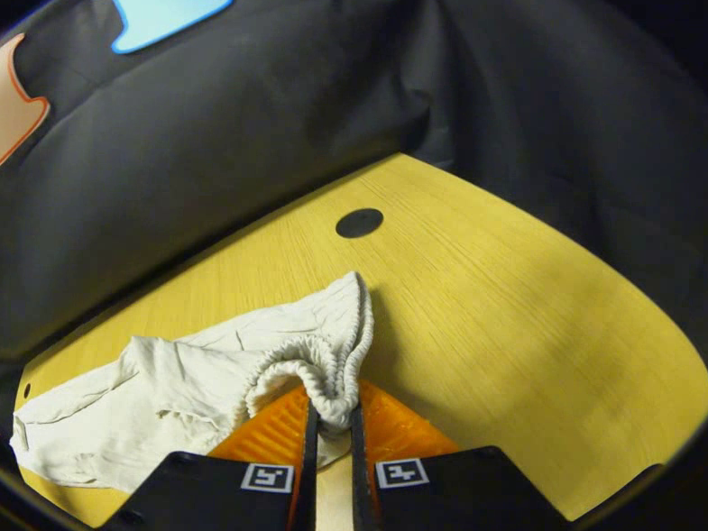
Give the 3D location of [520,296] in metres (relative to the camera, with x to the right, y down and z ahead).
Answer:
(0.128, 0.026, 0.193)

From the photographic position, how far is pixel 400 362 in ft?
0.595

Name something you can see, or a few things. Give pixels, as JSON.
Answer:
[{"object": "gathered elastic waist", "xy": [328, 365]}]

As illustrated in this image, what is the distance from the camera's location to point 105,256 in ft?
0.830

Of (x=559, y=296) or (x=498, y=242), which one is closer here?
(x=559, y=296)

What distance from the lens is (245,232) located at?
352 mm

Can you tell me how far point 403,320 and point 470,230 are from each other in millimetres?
123

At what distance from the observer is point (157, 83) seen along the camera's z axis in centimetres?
17.3

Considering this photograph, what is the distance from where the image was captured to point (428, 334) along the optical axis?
0.624 ft

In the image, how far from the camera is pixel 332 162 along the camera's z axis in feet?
1.166

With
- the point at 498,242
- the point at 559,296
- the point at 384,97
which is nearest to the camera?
the point at 559,296

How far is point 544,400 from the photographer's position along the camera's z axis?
0.133 metres

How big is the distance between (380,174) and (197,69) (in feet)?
0.889

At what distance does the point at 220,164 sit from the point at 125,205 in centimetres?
12.1

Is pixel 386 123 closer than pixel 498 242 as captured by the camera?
No

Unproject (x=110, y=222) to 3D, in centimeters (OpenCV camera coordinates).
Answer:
(-27.3, -5.6, 23.6)

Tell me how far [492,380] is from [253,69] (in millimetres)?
368

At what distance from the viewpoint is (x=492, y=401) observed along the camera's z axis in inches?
5.70
